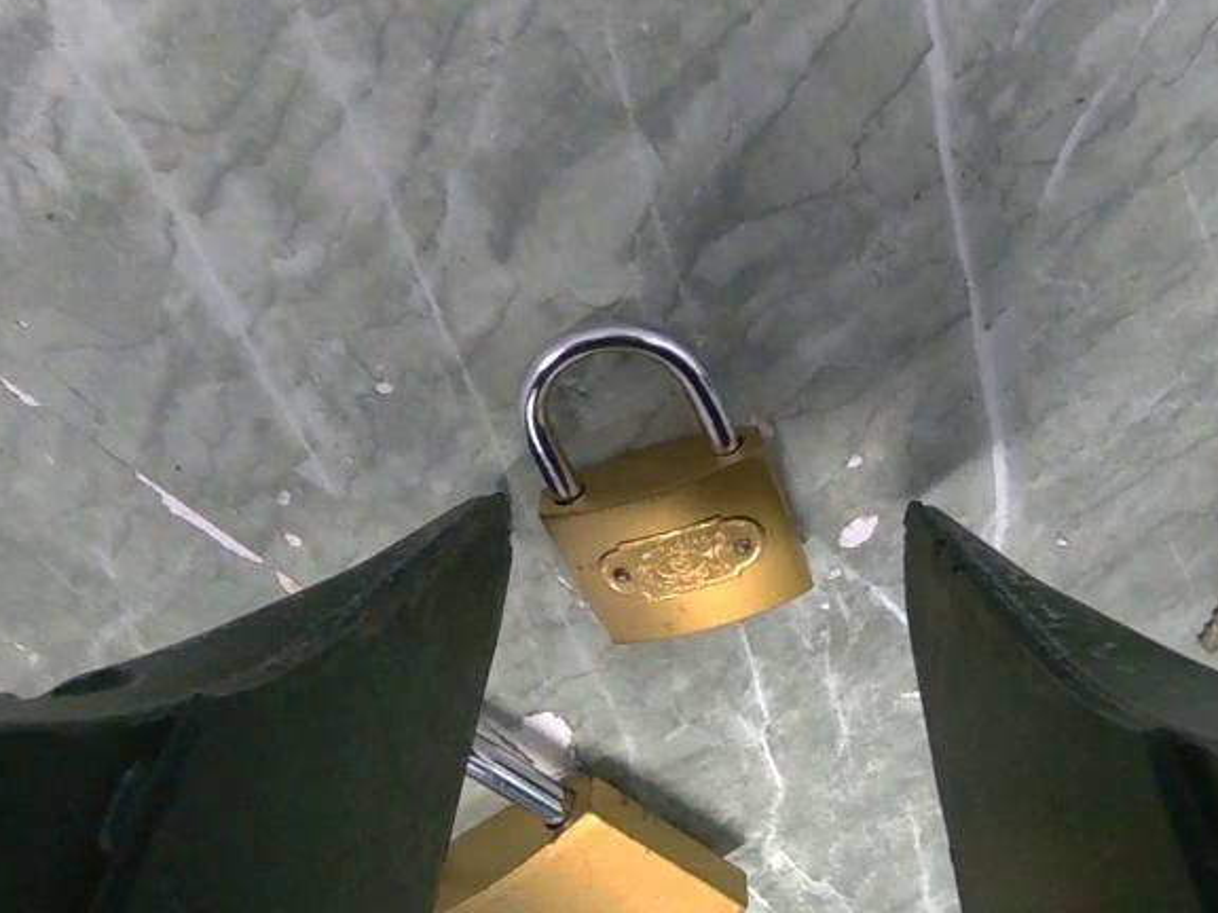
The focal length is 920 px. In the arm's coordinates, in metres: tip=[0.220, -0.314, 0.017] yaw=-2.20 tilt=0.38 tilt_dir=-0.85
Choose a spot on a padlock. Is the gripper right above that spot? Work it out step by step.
Padlock: at (673, 527)
Going straight down, the gripper lands at: (704, 518)
Error right in the picture ~ -0.005 m
Error up in the picture ~ 0.001 m
Picture right, in the arm's axes = (cos(yaw), sin(yaw)) = (cos(-2.20), sin(-2.20)) = (-0.589, -0.808)
Picture up, in the arm's axes = (-sin(yaw), cos(yaw)) = (0.808, -0.589)
Move = error right * picture right + error up * picture up = -0.005 * (-0.589, -0.808) + 0.001 * (0.808, -0.589) = (0.004, 0.003) m
New position = tip + move = (0.220, -0.314) + (0.004, 0.003) = (0.224, -0.311) m
Length of the move = sqrt(0.004**2 + 0.003**2) = 0.005 m
Lined up (within 0.02 m)? 0.005 < 0.02, so yes
